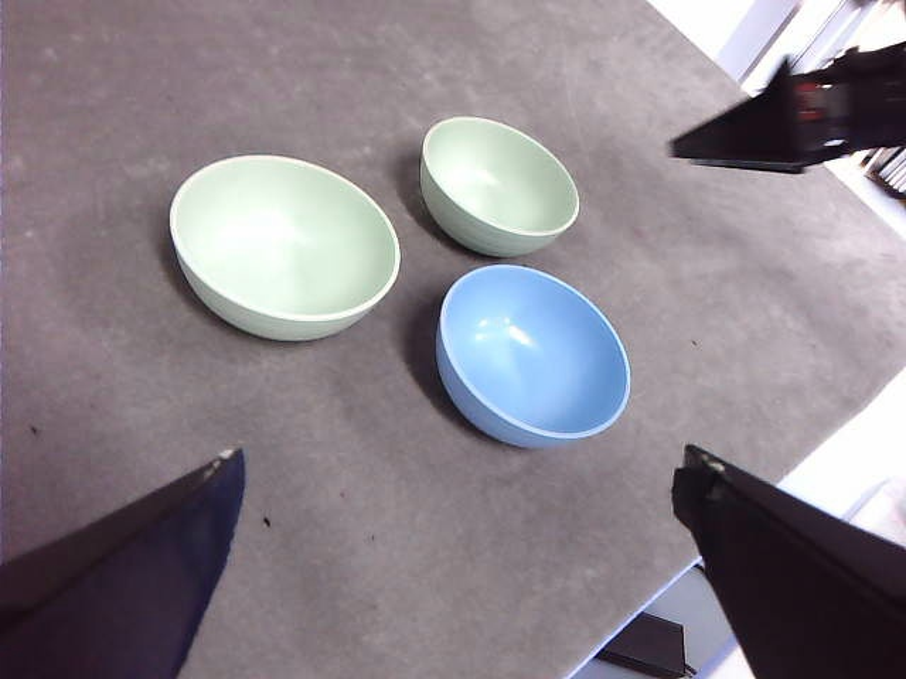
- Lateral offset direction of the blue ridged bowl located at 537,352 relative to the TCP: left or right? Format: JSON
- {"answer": "right"}
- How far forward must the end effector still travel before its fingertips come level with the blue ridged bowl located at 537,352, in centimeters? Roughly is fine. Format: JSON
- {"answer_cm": 33}
